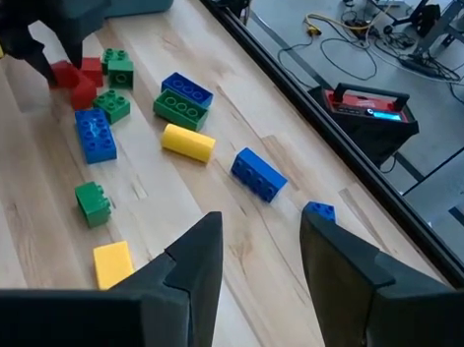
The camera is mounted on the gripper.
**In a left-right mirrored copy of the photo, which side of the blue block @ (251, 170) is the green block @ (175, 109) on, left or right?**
right

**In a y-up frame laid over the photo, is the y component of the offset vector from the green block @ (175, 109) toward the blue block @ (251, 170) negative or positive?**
negative

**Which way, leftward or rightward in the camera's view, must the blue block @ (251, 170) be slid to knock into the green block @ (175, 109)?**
leftward

